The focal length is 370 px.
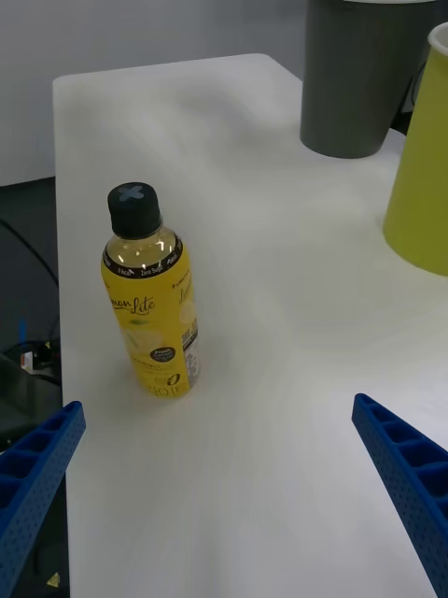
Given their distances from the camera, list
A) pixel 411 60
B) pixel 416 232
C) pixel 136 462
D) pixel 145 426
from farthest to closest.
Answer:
pixel 411 60 → pixel 416 232 → pixel 145 426 → pixel 136 462

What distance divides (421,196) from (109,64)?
5.782 feet

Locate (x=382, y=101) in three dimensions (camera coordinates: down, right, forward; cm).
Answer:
(-31.9, 25.7, 57.7)

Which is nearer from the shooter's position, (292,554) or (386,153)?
(292,554)

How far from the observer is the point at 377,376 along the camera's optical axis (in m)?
0.368

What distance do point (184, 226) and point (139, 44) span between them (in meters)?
1.593

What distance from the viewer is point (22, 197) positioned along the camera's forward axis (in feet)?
6.205

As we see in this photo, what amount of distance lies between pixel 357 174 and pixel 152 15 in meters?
1.531

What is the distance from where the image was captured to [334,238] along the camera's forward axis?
0.512 meters

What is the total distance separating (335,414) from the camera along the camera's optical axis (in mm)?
342

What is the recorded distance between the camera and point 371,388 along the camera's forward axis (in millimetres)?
359

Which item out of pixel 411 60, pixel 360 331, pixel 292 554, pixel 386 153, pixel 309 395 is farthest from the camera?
pixel 386 153

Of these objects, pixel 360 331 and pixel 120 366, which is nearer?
pixel 120 366

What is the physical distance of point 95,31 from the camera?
1.576m

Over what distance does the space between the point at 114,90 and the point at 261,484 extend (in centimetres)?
93.8

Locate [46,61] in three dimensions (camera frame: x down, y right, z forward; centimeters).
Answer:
(-105.9, -76.4, 159.3)

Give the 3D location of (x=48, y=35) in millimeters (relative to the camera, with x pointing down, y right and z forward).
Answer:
(-1129, -727, 1533)

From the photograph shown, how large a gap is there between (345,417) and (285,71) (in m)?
0.951

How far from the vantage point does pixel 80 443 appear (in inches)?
12.68

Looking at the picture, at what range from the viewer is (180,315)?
0.273 m

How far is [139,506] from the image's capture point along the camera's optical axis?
11.32 inches

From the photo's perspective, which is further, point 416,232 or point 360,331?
point 416,232

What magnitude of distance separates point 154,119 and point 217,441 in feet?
2.283
